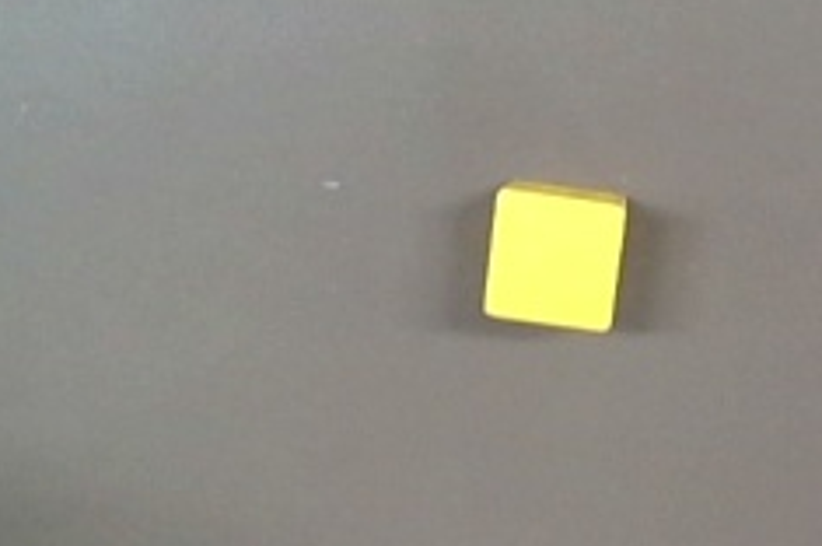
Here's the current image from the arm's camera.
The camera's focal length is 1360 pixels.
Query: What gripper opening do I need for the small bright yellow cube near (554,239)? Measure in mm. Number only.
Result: 50
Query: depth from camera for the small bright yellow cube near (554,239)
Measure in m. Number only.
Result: 0.509
